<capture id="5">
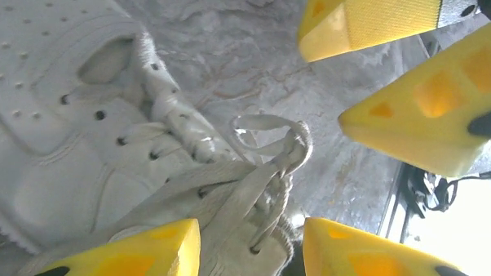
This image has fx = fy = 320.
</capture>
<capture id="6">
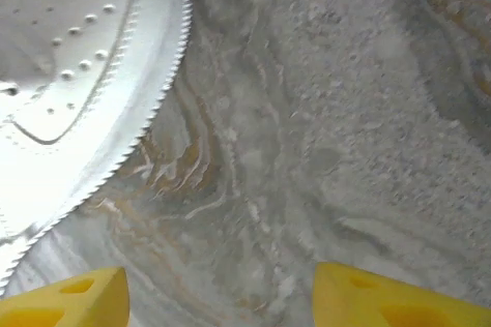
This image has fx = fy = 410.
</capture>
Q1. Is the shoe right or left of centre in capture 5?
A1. Left.

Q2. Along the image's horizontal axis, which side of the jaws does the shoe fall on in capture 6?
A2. Left.

